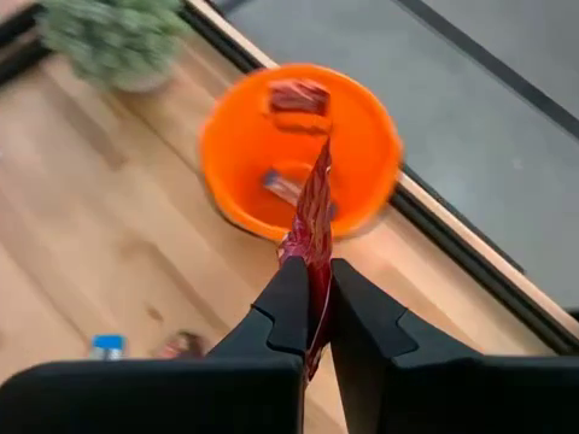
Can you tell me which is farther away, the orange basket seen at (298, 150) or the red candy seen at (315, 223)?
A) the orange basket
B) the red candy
A) the orange basket
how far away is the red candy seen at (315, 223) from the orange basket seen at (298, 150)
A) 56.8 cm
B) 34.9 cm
B) 34.9 cm
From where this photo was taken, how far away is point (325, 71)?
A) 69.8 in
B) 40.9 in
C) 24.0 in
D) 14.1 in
D) 14.1 in
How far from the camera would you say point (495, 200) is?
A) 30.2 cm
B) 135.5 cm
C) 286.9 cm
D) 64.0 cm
B) 135.5 cm
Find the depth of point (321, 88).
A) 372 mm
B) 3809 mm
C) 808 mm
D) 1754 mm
A) 372 mm
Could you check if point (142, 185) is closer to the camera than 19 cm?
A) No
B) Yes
A) No
